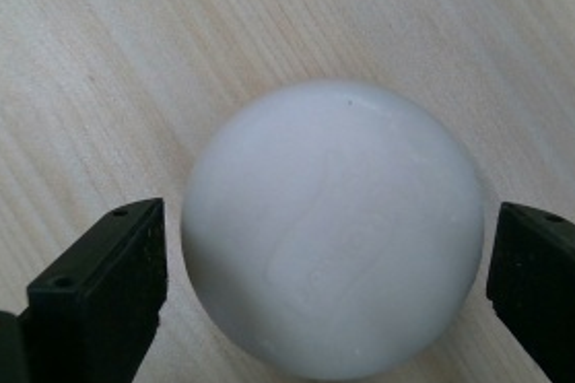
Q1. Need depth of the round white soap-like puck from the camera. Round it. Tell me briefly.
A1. 4 in from the camera.

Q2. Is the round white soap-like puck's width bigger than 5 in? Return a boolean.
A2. false

